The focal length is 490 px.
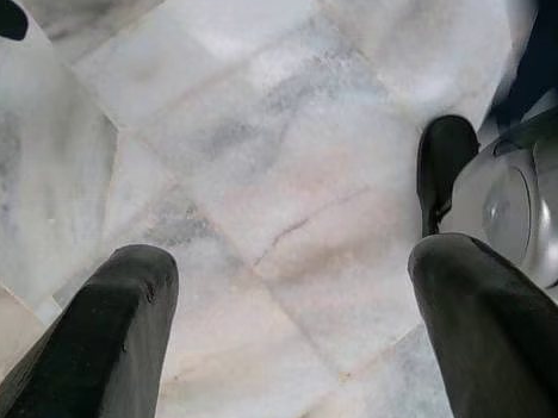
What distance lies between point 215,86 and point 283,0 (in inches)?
5.23

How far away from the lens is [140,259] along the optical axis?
3.47 inches

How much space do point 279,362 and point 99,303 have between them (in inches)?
24.27

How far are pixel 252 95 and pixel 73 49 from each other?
0.831 ft

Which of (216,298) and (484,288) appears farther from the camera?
(216,298)

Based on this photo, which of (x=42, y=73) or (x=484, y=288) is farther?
(x=42, y=73)

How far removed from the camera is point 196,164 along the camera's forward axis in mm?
645

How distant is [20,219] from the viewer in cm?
69.2

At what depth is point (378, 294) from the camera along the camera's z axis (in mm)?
626

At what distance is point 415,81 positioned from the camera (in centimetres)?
59.8

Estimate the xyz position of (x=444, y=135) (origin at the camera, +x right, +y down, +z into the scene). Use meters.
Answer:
(0.190, -0.084, 0.570)

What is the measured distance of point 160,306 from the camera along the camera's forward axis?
0.086 m

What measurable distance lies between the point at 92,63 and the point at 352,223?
0.404 metres

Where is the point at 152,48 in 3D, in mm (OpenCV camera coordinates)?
(-165, -209, 641)

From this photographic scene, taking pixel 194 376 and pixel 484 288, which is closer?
pixel 484 288

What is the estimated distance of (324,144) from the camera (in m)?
0.620

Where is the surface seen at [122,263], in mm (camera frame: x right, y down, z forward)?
(-28, 10, 86)

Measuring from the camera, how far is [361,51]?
605mm

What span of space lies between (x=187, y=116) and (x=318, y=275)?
270mm

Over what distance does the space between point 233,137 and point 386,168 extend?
0.652ft

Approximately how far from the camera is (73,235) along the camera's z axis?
0.680 meters
